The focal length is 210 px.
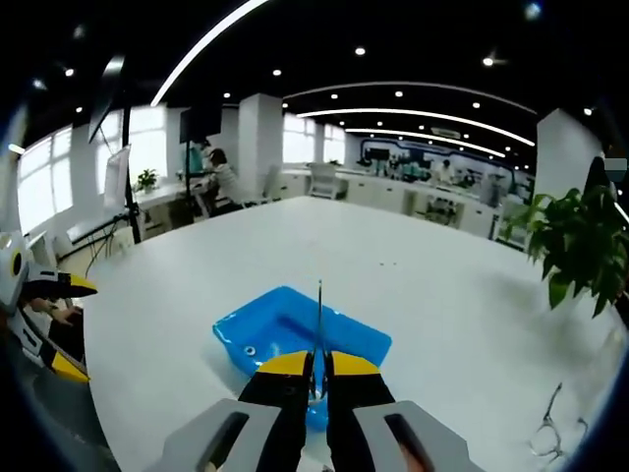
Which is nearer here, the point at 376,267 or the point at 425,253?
the point at 376,267

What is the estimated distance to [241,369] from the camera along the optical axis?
204 mm

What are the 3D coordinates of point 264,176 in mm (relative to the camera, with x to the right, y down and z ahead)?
(-1107, -1627, 4137)

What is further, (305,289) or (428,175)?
(428,175)

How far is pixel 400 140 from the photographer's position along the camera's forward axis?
5.05 m

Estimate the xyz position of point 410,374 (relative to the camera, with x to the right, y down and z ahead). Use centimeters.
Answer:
(11.5, 14.9, 20.5)

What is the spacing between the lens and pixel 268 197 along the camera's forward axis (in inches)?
89.15

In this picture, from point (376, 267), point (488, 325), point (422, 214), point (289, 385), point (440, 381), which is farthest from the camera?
point (422, 214)

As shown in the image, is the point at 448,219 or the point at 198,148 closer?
the point at 198,148

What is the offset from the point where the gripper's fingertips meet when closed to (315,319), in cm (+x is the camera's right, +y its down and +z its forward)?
(-0.5, 2.3, 13.0)

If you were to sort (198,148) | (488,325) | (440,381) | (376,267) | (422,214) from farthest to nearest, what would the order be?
(422,214) → (198,148) → (376,267) → (488,325) → (440,381)

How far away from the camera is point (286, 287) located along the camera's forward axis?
0.28 metres

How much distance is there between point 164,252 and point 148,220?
11.975 feet

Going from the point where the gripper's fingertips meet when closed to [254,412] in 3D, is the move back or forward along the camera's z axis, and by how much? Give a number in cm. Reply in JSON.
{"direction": "back", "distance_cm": 7.7}

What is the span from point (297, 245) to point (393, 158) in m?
5.57

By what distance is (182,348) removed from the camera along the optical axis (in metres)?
0.22

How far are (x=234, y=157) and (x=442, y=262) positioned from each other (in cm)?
505.5

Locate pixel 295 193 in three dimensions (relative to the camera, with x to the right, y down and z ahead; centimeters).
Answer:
(-35.1, -97.5, 330.1)

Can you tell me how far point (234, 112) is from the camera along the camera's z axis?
3.90 metres

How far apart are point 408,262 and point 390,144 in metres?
6.07

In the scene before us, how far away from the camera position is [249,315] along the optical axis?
244mm

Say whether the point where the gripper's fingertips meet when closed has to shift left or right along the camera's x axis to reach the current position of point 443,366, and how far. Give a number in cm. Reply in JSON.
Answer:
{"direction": "right", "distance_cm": 16.4}

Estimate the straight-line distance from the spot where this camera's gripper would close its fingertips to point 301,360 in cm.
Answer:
3.8

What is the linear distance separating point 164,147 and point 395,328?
486.4 centimetres

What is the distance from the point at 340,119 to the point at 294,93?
220.7 centimetres

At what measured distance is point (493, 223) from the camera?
1742mm

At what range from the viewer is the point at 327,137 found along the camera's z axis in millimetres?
5445
